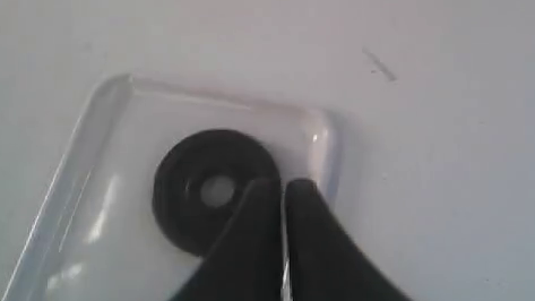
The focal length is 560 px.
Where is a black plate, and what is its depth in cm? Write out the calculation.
Position in the image: (214, 190)
Edges: (161, 228), (252, 137)
Span in pixels = √((252 - 161)² + (228 - 137)²) = 129 px
Actual span ≈ 9.3 cm
Depth = focal length × actual span / span in pixels = 560 × 9.3 / 129 = 40.4 cm
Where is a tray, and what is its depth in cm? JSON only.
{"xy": [79, 283], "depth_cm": 38.4}
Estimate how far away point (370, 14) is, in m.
0.471
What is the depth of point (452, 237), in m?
0.376
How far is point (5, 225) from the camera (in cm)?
41.0
